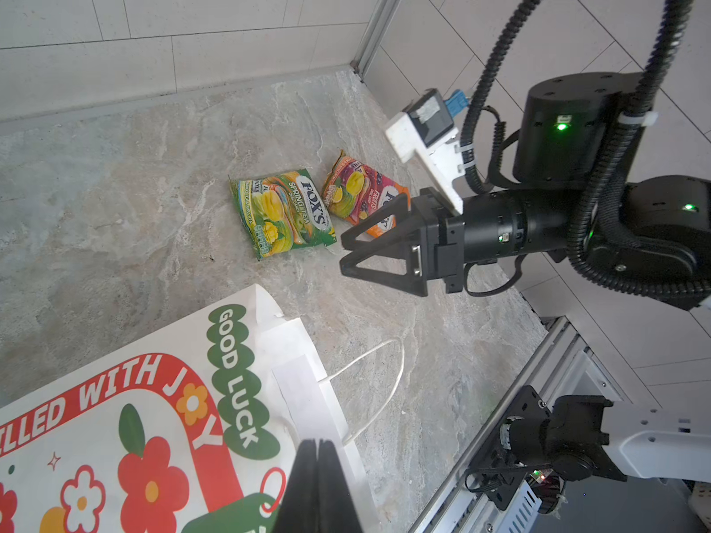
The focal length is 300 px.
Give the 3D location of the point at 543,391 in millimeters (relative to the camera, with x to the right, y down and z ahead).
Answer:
(345, 221, 598)

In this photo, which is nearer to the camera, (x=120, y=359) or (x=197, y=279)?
(x=120, y=359)

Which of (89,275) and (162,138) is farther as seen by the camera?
(162,138)

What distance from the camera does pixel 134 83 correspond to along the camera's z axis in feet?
1.498

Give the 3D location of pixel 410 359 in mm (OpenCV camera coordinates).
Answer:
(85, 143, 493)

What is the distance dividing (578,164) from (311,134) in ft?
1.538

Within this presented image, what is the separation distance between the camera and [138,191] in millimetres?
395

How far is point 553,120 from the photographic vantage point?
231 mm

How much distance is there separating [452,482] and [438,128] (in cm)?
44.8

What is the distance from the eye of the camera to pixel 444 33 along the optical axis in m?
0.660

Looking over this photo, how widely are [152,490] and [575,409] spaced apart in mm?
473

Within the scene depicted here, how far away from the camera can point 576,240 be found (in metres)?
0.256

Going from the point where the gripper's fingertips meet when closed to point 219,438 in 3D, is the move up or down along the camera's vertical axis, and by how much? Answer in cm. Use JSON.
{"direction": "down", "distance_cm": 2.7}

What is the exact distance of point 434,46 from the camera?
681 millimetres

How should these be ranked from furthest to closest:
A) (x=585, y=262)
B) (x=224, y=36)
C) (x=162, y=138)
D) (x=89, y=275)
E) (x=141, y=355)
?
1. (x=224, y=36)
2. (x=162, y=138)
3. (x=89, y=275)
4. (x=585, y=262)
5. (x=141, y=355)

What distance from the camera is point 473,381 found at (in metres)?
0.534

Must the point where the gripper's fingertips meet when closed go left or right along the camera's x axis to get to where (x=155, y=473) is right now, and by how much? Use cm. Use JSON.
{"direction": "left", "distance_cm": 9.2}

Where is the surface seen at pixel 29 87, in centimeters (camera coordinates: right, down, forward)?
(-44.7, -23.2, 36.3)

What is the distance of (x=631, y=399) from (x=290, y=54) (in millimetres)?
983

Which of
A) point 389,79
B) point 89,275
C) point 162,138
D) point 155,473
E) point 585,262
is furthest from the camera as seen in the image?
point 389,79

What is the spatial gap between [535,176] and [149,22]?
0.537 m

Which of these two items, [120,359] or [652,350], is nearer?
[120,359]

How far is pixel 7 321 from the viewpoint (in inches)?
10.74

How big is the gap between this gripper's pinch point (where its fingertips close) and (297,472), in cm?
1.7

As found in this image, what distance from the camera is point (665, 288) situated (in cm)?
23.7

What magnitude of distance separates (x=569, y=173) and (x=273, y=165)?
1.393ft

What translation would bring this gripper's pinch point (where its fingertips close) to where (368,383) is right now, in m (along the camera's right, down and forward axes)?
(0.030, 0.108, 0.352)
